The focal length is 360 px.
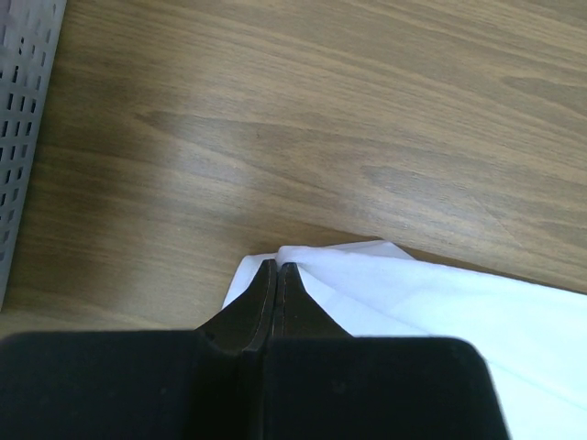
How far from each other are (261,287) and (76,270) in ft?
0.46

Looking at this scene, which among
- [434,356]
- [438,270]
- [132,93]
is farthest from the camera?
[438,270]

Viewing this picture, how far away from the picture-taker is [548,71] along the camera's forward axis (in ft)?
0.65

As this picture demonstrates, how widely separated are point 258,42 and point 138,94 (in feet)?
0.22

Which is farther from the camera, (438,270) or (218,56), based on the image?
(438,270)

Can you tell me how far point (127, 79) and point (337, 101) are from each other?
0.11 meters

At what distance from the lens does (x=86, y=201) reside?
7.49 inches

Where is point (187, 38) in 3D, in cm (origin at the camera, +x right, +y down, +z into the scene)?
(-5.5, -9.5, 18.1)

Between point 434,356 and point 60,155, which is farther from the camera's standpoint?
point 60,155

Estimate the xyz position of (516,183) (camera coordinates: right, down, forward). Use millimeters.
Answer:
(128, -24, 206)

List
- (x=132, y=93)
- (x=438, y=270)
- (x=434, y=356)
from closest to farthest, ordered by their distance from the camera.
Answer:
(x=434, y=356) < (x=132, y=93) < (x=438, y=270)

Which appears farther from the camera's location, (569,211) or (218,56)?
(569,211)

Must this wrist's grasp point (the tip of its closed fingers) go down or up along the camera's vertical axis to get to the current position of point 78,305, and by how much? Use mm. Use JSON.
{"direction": "down", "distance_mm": 27}

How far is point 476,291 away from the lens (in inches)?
8.39

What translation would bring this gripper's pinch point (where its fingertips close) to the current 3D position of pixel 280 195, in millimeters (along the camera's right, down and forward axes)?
(-2, -34, 48)

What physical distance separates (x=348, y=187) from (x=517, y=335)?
0.14 m

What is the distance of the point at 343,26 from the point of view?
0.608 feet

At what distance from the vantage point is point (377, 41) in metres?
0.19

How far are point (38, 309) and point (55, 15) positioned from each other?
0.498 feet

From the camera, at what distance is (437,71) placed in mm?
193

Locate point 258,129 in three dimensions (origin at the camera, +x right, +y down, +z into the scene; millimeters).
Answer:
(-20, -50, 191)

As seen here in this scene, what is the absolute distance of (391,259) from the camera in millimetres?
204

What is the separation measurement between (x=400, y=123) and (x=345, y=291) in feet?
0.32

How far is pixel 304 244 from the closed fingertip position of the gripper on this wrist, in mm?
55

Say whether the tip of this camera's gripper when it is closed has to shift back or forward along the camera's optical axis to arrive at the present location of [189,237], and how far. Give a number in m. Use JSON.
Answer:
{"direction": "forward", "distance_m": 0.048}

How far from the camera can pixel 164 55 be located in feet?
0.59

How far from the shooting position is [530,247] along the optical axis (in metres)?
0.21
